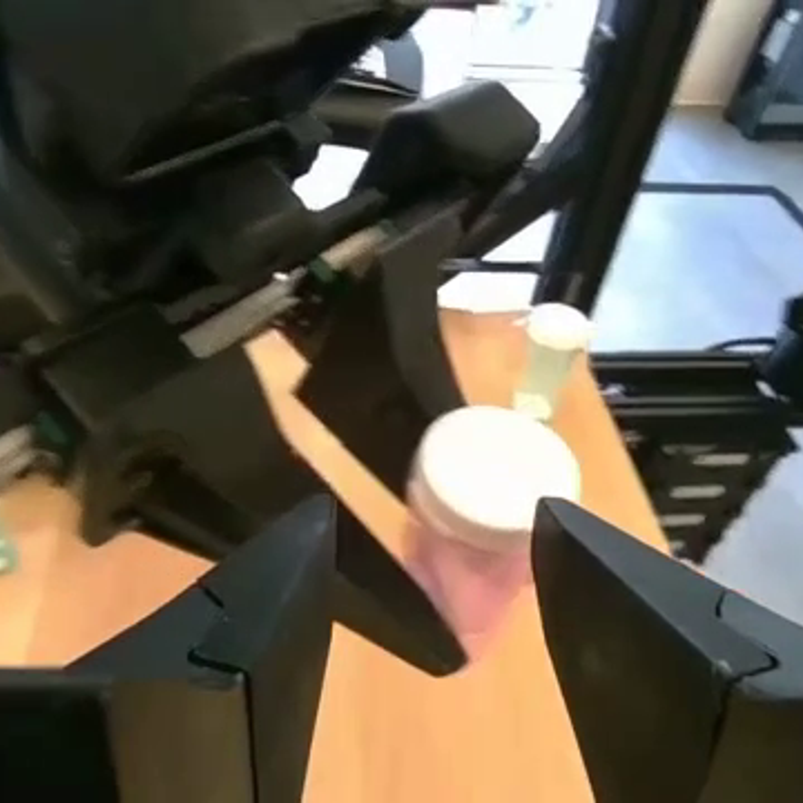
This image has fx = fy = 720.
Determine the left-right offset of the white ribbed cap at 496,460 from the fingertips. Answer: 11 mm right
